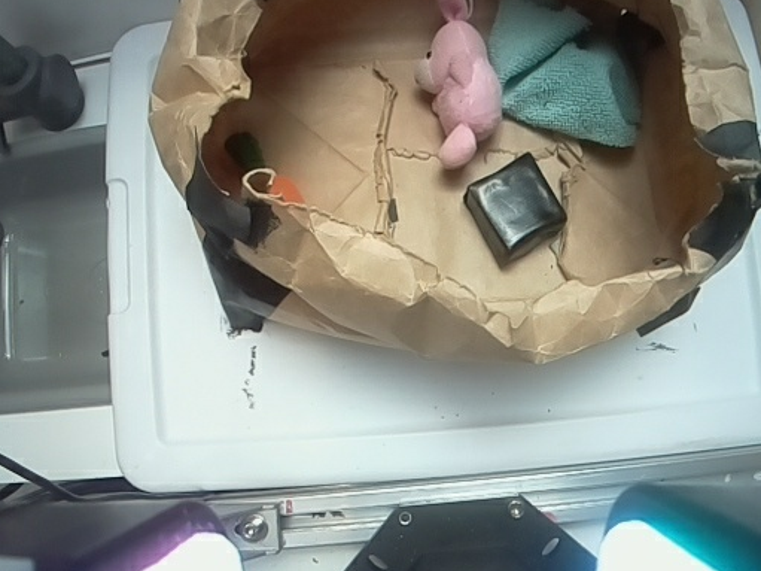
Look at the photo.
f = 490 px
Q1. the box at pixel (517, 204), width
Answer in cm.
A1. 4.6 cm

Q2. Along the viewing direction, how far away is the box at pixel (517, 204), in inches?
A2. 10.9 in.

